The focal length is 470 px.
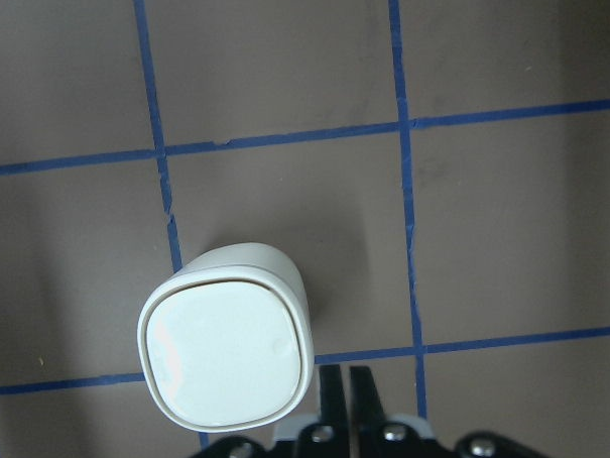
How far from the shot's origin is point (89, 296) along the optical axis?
492 millimetres

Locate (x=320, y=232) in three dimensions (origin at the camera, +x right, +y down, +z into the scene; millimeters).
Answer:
(15, 4, 476)

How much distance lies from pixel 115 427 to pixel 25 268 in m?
0.198

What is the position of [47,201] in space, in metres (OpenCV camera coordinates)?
(-0.259, -0.028, 0.473)

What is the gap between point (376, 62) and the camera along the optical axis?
1.456ft

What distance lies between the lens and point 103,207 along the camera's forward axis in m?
0.474

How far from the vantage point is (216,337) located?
0.354 m

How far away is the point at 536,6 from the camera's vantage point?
43.2cm

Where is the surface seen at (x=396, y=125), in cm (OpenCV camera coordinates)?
(9.0, -10.2, 45.5)

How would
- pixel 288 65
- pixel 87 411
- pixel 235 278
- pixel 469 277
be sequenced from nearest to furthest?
pixel 235 278 → pixel 288 65 → pixel 469 277 → pixel 87 411

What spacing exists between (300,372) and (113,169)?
0.274 meters

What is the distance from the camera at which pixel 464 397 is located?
0.507 meters

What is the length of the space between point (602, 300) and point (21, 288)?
0.609 metres

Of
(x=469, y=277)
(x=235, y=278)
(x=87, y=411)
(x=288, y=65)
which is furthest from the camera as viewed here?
(x=87, y=411)

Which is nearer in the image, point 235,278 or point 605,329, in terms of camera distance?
point 235,278

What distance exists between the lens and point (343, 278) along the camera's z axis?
19.07 inches

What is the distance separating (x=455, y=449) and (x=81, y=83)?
46.6 centimetres

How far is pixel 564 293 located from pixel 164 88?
17.94 inches

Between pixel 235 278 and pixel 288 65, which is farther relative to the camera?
pixel 288 65

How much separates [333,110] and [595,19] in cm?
26.3

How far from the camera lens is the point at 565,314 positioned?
48.8cm

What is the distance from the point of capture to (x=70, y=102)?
45.4cm

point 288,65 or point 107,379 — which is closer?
point 288,65
